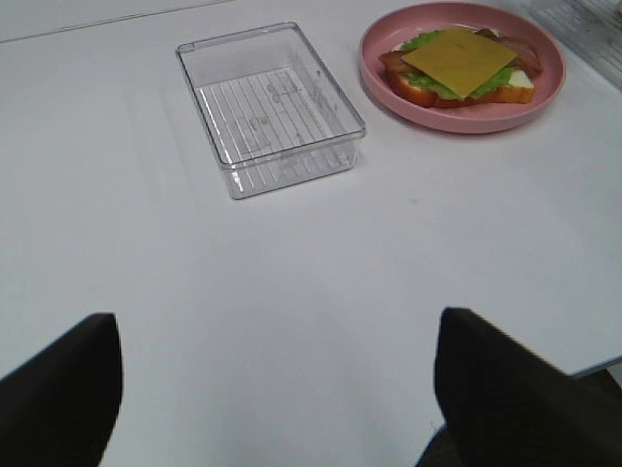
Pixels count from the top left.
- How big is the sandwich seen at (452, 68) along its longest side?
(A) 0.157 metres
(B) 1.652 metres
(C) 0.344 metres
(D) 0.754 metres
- (A)
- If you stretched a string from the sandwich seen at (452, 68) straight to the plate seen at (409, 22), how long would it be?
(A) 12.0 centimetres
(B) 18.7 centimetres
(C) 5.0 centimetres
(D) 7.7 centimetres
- (A)
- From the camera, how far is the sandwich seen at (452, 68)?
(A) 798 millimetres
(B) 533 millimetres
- (B)
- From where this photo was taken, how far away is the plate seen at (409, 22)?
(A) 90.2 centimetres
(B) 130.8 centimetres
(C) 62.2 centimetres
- (C)
